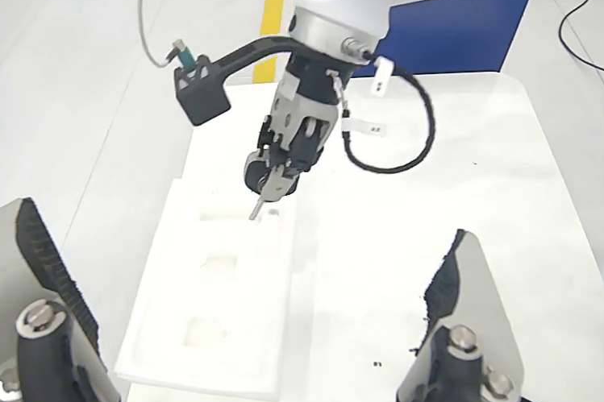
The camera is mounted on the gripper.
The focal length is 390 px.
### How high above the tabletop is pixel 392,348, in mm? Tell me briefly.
Relative to the tabletop, the height of pixel 392,348 is 0 mm.

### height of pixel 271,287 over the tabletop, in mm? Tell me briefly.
Relative to the tabletop, the height of pixel 271,287 is 38 mm.

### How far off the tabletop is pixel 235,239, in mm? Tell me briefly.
Measured up from the tabletop, pixel 235,239 is at 31 mm.

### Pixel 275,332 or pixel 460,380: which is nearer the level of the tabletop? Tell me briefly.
Of pixel 275,332 and pixel 460,380, pixel 275,332 is lower.

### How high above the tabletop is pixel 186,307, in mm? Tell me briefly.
Measured up from the tabletop, pixel 186,307 is at 34 mm.

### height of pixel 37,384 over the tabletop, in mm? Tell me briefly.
Measured up from the tabletop, pixel 37,384 is at 429 mm.

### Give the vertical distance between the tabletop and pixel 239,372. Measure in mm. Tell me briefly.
Measured up from the tabletop, pixel 239,372 is at 38 mm.

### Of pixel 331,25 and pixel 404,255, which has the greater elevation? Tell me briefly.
The one that's higher is pixel 331,25.

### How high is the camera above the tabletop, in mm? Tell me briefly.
The camera is 501 mm above the tabletop.

